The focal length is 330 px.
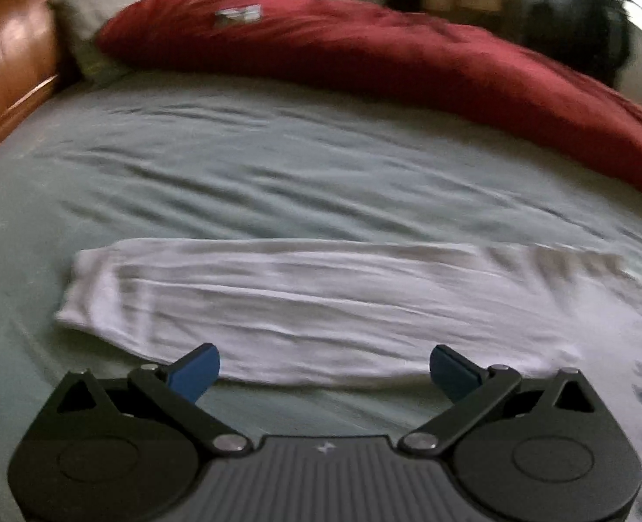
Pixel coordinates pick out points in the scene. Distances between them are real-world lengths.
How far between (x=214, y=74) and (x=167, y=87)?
95 mm

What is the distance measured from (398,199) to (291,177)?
0.114 m

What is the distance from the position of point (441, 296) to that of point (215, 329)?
17.7 centimetres

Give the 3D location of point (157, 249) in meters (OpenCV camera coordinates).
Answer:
(-0.144, -0.011, 0.262)

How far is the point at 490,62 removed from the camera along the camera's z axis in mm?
422

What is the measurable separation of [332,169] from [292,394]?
24.2 centimetres

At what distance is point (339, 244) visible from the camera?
0.915 feet

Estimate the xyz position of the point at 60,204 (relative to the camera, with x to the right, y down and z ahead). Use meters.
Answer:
(-0.323, -0.072, 0.301)

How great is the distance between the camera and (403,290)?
0.252 meters

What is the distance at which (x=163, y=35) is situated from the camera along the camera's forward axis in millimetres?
522

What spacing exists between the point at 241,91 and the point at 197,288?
38.5 cm

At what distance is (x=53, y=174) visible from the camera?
341 millimetres

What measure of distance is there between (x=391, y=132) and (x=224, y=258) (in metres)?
0.290

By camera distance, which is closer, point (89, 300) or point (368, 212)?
point (89, 300)

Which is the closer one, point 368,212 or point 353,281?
point 353,281

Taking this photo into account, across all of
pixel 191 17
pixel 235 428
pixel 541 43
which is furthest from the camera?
pixel 541 43

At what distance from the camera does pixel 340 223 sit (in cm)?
29.6

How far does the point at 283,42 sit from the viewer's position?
47.4 cm

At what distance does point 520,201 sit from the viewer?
13.38 inches

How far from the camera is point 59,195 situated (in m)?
0.312

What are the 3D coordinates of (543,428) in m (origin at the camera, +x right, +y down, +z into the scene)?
(0.050, 0.037, 0.052)

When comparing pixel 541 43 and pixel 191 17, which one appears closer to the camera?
pixel 191 17

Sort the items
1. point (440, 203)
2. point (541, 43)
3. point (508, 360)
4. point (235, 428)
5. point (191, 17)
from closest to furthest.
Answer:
point (235, 428) → point (508, 360) → point (440, 203) → point (191, 17) → point (541, 43)
